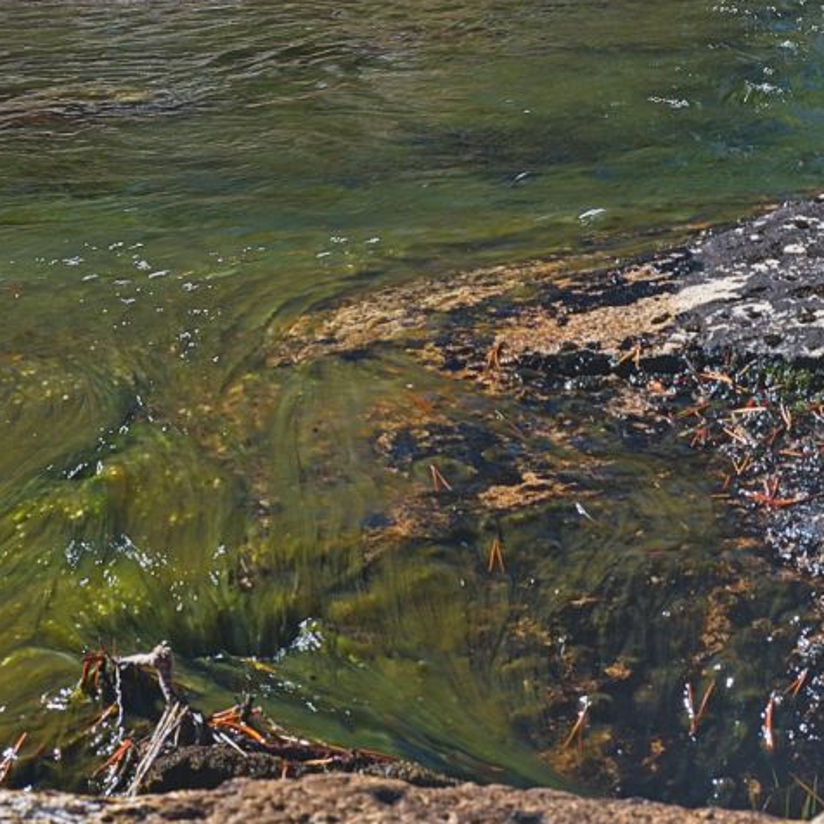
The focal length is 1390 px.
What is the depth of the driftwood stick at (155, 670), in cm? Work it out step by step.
Opposite edges: (155, 645), (175, 703)
Physical size: about 14.0 cm
Size in pixels = sqrt((175 - 155)^2 + (703 - 645)^2) = 61 px
Distance = focal length * physical size / size in pixels = 1390 * 14.0 / 61 = 319.0 cm
